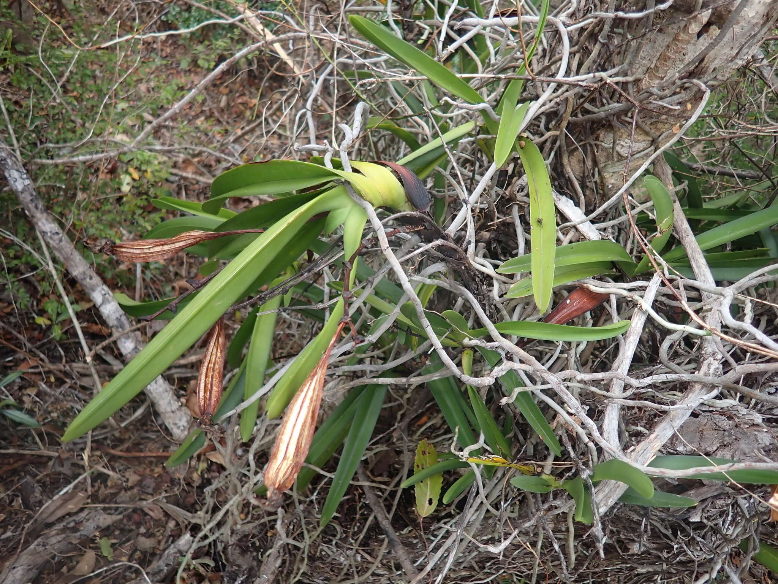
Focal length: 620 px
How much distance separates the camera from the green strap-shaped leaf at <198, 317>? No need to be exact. 27 cm
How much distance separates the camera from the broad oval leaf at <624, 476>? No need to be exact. 31 cm
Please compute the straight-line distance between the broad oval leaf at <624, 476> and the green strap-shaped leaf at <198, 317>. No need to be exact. 22 cm
